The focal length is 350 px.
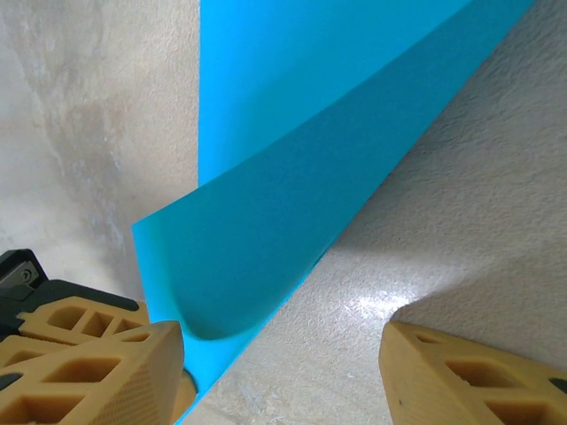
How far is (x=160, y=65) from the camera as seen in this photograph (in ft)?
0.39

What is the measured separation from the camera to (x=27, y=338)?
0.390ft

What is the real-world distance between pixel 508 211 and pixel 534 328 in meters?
0.03

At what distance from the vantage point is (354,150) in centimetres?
7.3

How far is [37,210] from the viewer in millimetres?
265

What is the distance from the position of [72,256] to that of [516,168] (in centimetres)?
26.8

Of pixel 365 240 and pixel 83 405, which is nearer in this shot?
pixel 83 405

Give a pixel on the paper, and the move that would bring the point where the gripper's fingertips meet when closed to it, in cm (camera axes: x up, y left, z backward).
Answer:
[293,204], offset (3.5, -0.2, 1.4)

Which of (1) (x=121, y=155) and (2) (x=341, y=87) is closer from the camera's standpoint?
(2) (x=341, y=87)

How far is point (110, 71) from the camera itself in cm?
13.9

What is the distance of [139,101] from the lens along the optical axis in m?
0.13

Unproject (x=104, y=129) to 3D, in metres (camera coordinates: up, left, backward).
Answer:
(0.037, 0.080, -0.157)

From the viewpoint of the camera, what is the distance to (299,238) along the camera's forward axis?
0.279 feet

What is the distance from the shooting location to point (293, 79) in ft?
0.28

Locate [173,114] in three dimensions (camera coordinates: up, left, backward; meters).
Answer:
(0.034, 0.038, -0.122)

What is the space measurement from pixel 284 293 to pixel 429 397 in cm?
4.3

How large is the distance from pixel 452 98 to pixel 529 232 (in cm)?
2.9

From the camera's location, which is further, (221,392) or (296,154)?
(221,392)
